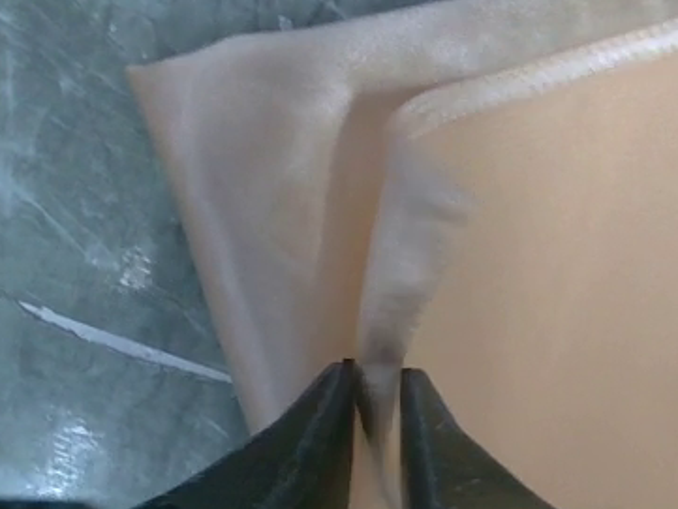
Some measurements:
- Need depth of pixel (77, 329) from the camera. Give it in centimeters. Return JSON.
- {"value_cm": 16.6}
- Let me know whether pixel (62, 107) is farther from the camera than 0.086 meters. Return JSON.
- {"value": true}
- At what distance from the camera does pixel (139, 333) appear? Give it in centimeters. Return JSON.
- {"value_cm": 16.8}
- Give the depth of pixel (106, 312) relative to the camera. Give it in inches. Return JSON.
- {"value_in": 6.5}
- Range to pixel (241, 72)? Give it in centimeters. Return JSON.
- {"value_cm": 15.3}
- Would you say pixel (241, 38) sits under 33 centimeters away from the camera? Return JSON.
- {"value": true}
